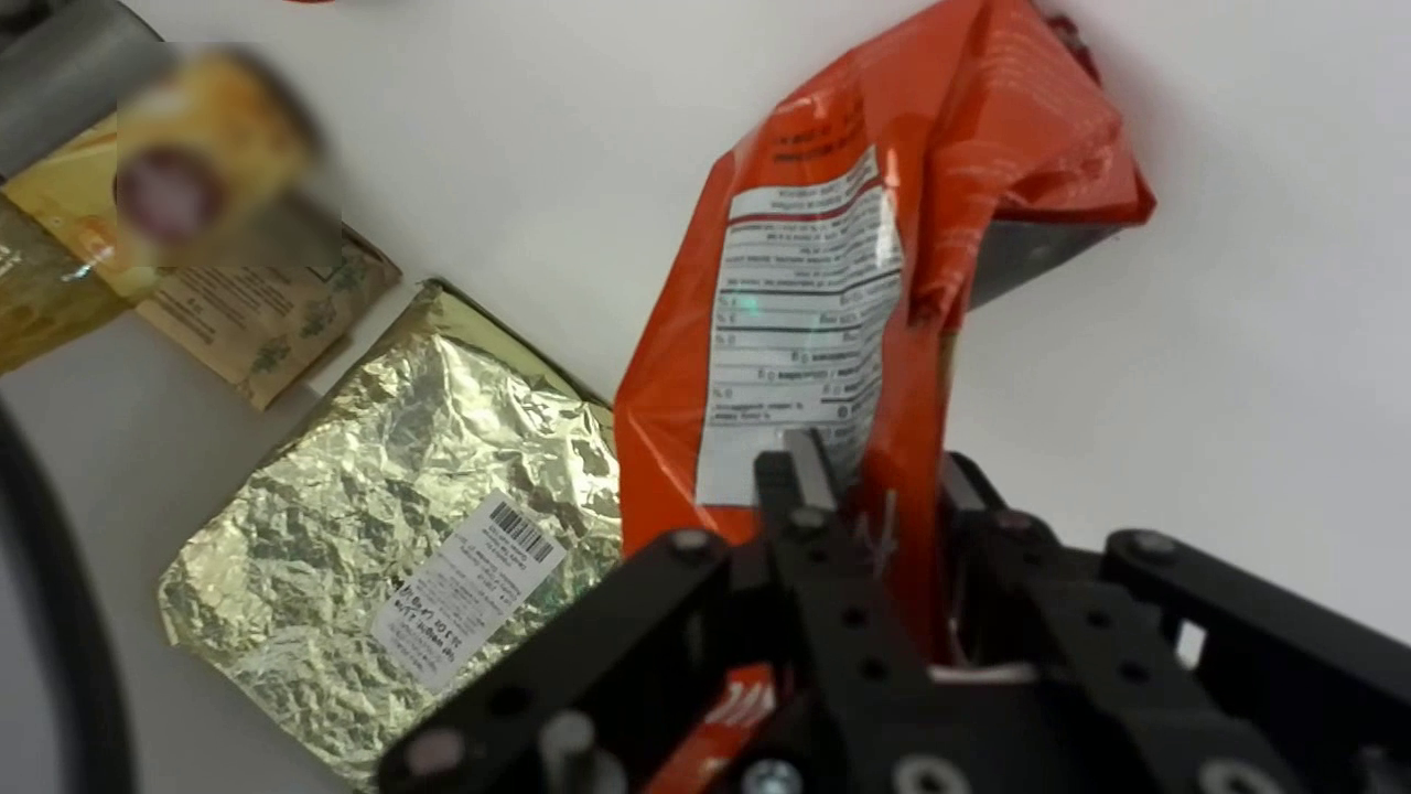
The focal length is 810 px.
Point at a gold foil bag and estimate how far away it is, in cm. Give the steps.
Pixel: (386, 528)
Edge pixels: (259, 706), (562, 377)
Apparent span = √((562 − 259)² + (706 − 377)²) = 447 px
True span ≈ 25.2 cm
Distance from the camera = focal length × true span ÷ apparent span = 810 × 25.2 ÷ 447 = 45.7 cm
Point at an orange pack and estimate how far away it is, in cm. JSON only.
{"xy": [804, 277], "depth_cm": 17.1}
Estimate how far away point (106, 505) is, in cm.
50.5
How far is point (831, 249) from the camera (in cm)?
16.8
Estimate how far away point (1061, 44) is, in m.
0.165
